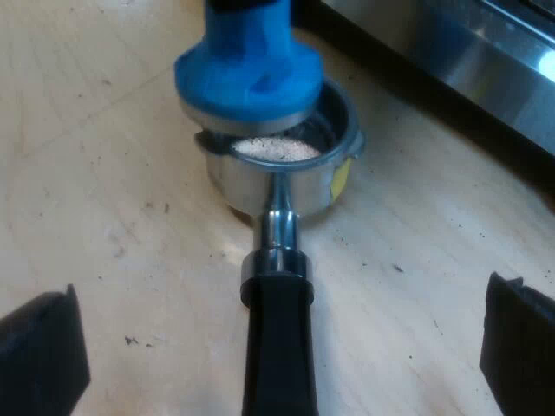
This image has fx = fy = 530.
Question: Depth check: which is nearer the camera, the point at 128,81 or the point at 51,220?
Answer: The point at 51,220

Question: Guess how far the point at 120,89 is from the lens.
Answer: ~25.2 cm

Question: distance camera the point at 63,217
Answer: ~21.2 cm

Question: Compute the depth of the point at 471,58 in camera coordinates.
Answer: ~22.4 cm

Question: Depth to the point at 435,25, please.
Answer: ~22.8 cm

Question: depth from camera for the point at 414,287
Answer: ~20.9 cm

